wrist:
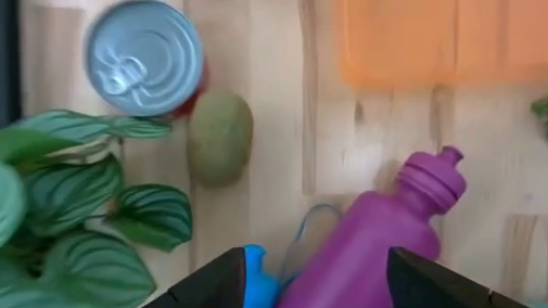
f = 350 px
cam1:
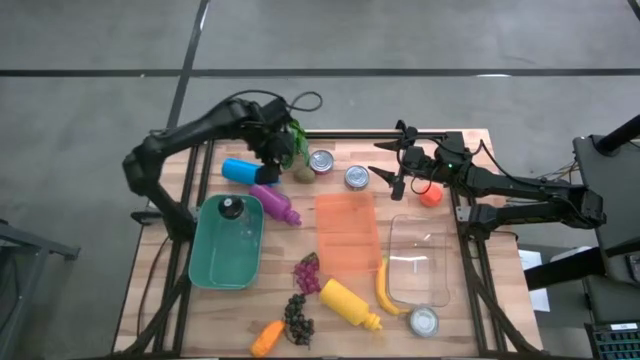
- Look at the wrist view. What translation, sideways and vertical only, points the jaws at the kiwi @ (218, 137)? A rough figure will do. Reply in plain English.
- Aiming the tool tip at the kiwi @ (218, 137) without moving forward requires 59 millimeters left and 11 millimeters up.
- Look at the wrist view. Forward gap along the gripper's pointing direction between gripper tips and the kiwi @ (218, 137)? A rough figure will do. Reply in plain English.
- For the fingertips to be even with the kiwi @ (218, 137), the arm must advance 151 millimeters.
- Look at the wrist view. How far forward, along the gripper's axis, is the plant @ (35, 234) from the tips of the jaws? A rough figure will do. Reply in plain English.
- Along the gripper's pointing direction, the plant @ (35, 234) lies ahead of the fingertips by 69 millimeters.
